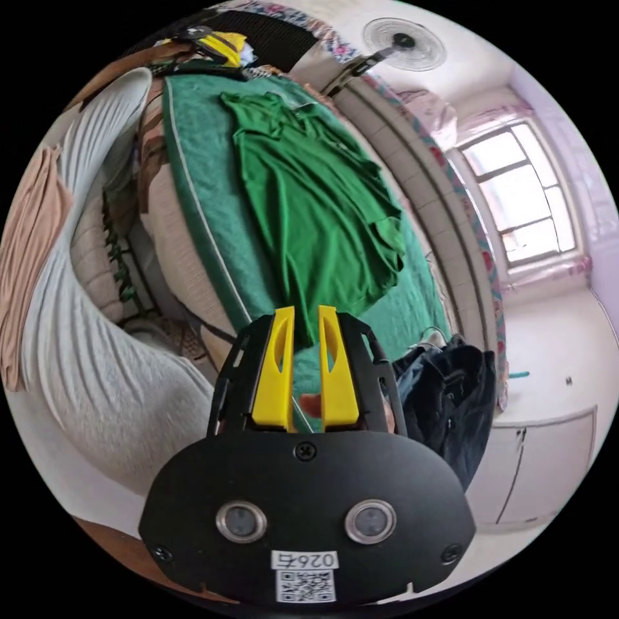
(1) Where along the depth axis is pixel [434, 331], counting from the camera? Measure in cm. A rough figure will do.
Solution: Approximately 58 centimeters.
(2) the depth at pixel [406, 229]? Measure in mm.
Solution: That's 692 millimeters.
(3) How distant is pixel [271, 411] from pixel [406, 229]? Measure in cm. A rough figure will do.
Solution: I get 87 centimeters.
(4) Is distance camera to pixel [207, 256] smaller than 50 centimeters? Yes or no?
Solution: Yes.
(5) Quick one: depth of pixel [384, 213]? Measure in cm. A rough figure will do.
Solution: It's roughly 61 centimeters from the lens.
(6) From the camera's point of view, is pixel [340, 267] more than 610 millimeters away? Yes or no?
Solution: No.
